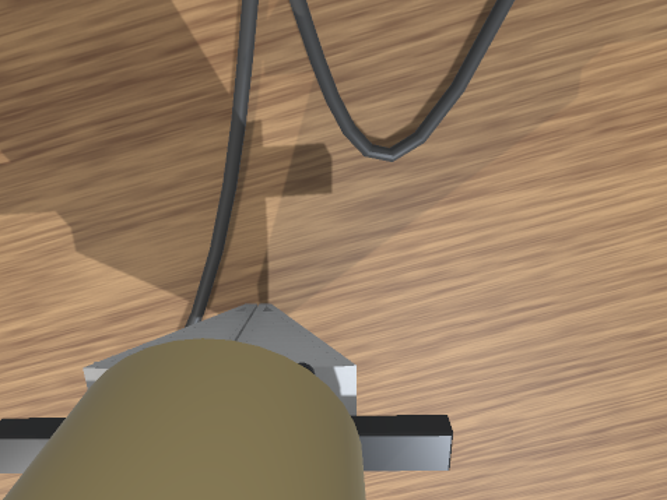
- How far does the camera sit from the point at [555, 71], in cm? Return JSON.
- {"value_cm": 12.4}
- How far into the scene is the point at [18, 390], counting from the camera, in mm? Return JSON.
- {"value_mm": 153}
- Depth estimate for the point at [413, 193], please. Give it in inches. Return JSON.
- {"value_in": 5.3}
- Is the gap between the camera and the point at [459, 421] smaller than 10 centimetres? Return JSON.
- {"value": false}
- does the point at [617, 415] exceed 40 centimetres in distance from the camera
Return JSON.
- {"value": false}
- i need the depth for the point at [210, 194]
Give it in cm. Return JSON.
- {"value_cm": 13.2}
